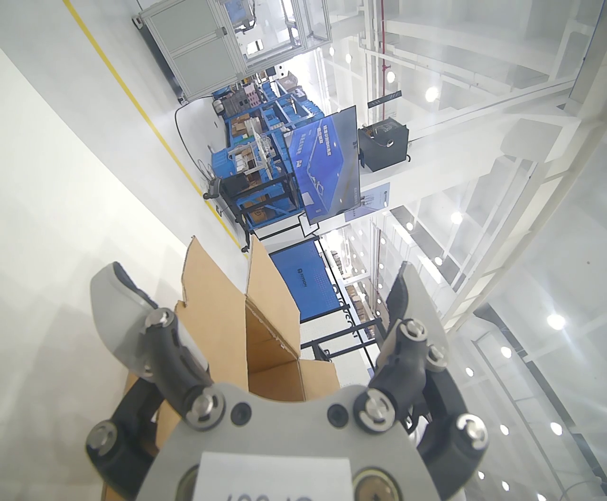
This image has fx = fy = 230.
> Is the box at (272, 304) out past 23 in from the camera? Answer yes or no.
No.
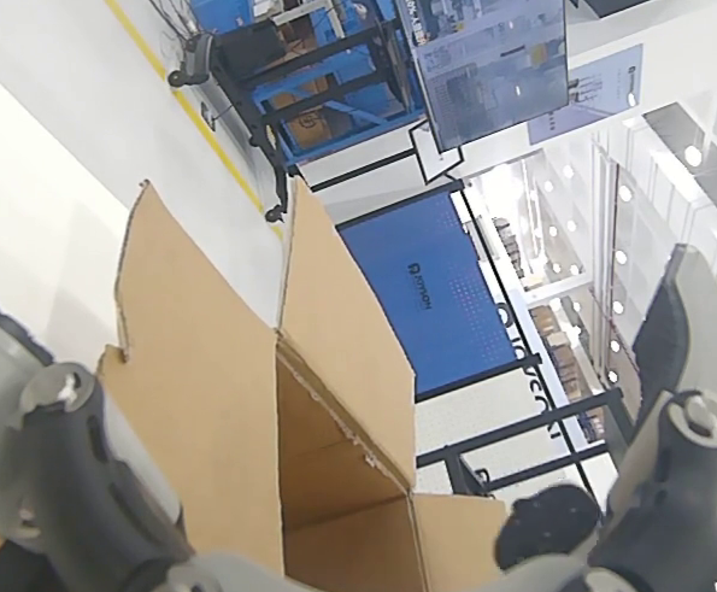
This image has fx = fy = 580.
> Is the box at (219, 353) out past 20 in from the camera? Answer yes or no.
No.
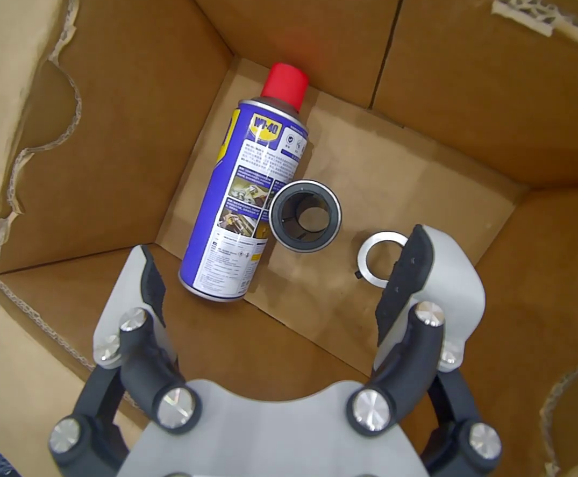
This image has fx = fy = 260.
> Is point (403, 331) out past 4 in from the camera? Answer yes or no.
No.
